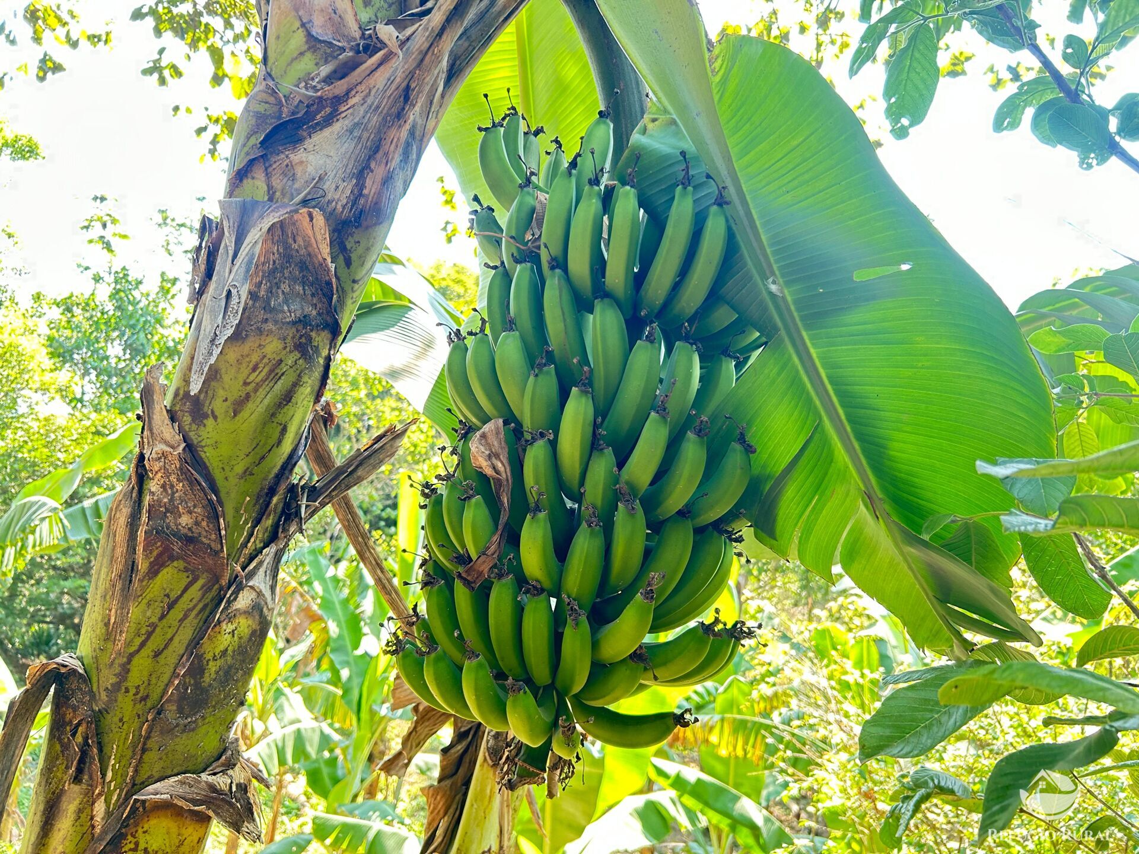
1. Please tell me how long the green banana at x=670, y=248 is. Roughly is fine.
169 mm
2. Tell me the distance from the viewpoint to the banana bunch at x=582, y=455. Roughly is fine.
895 mm
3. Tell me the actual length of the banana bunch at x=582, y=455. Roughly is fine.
637 mm
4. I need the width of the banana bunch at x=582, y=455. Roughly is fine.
290 mm
